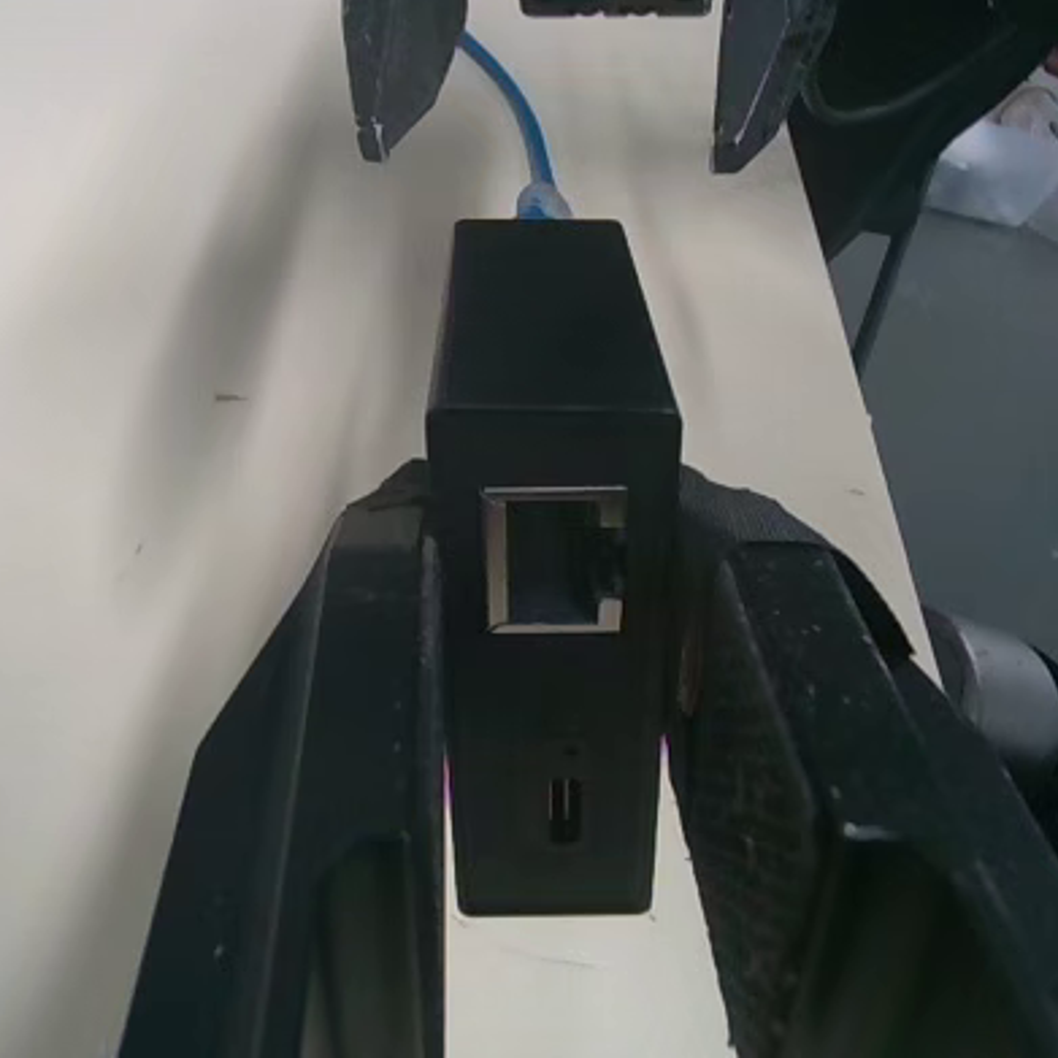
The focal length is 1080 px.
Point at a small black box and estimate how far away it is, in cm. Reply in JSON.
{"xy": [553, 428], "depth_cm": 7.9}
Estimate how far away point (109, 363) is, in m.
0.240
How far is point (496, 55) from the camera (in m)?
0.422
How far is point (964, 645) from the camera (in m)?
0.355
